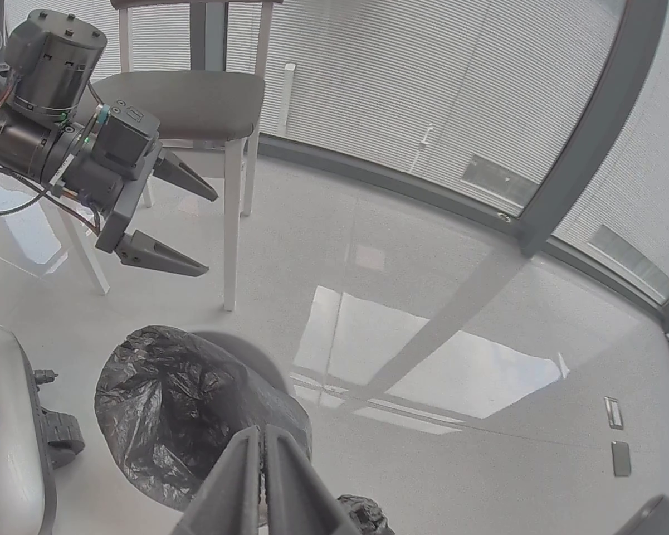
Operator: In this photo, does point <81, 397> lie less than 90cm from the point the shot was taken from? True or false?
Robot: True.
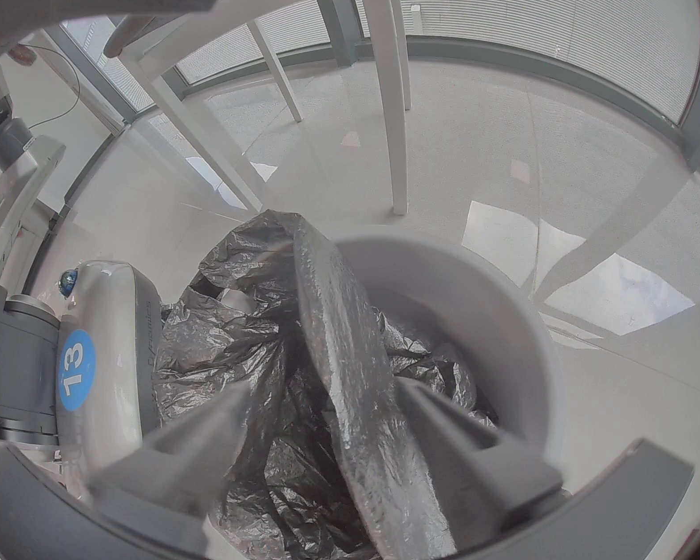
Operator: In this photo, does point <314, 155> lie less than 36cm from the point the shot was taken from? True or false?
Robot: False.
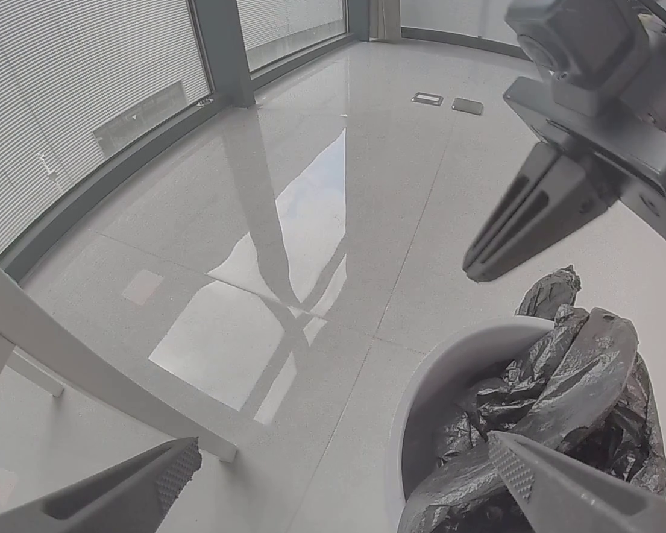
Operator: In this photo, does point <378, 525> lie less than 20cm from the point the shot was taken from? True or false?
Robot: False.
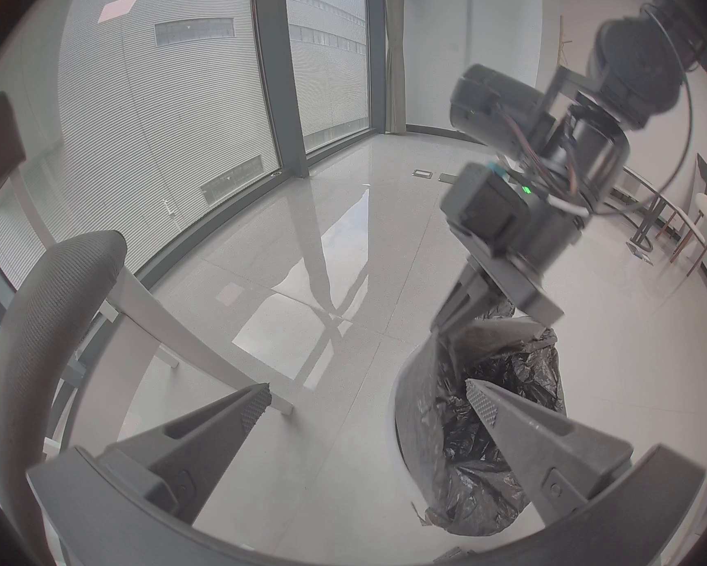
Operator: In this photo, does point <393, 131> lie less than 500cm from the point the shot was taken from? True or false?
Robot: True.
